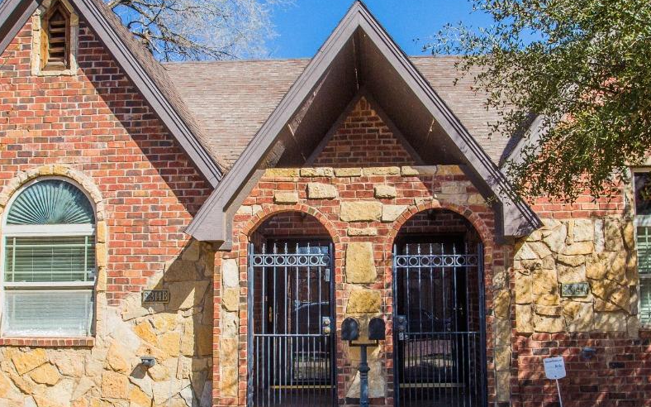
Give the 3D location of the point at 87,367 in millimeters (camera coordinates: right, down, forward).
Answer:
(-3025, 2094, 9910)

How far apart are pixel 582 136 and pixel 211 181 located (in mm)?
4867

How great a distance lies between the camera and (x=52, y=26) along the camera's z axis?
422 inches

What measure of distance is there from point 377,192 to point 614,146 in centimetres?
351

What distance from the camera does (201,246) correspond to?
9929 mm

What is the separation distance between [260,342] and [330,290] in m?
1.15

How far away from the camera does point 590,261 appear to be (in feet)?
31.6

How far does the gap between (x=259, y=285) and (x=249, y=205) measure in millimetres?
2035

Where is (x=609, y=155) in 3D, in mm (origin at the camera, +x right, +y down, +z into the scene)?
(2490, -424, 6647)

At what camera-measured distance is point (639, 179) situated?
988 centimetres

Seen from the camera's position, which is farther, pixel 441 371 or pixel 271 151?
pixel 441 371

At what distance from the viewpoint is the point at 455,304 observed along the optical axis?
434 inches

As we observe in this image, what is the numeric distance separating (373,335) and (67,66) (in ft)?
18.1

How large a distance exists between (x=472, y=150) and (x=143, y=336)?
4.75m

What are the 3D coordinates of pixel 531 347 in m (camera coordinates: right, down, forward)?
(2.59, 1.81, 9.54)

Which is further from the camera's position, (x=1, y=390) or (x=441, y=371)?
(x=441, y=371)

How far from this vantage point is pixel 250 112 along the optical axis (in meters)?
12.3

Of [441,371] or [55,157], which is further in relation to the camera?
[441,371]

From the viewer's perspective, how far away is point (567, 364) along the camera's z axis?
31.2 feet

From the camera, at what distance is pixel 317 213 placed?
9665mm

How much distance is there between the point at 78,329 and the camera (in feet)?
33.2
